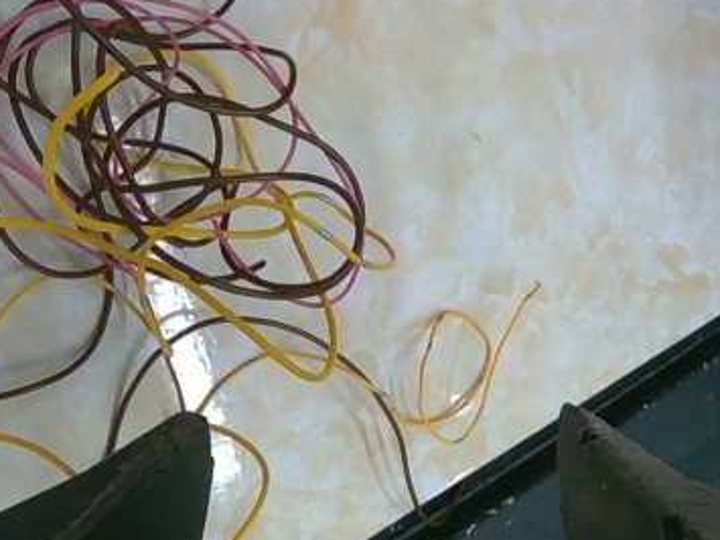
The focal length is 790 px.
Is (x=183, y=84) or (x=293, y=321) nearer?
(x=183, y=84)

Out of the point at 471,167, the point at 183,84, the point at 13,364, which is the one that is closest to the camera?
the point at 13,364

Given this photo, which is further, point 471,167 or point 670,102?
point 670,102

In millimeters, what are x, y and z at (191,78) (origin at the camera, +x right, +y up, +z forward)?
(-48, 55, 233)

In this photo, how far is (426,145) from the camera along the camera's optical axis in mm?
289

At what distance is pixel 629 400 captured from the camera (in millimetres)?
374

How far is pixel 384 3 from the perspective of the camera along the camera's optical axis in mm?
275

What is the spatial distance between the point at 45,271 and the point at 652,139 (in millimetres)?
282

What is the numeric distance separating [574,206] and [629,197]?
0.04 metres

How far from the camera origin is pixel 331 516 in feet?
0.88

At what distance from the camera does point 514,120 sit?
12.44 inches

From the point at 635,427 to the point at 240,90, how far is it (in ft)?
0.81

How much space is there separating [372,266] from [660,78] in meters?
0.19

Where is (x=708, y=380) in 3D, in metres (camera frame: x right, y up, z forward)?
(0.184, -0.058, 0.411)

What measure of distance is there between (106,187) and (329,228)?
3.09 inches

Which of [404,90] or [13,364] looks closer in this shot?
[13,364]

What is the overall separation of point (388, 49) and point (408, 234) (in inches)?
2.50

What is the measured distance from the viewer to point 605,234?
0.35 metres

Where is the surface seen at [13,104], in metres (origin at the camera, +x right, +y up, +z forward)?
(-0.083, 0.039, 0.194)

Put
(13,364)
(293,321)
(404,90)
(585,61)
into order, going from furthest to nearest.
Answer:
1. (585,61)
2. (404,90)
3. (293,321)
4. (13,364)

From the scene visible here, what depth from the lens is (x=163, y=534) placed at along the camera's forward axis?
116mm

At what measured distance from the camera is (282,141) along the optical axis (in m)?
0.25

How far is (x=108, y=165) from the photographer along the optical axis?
217mm
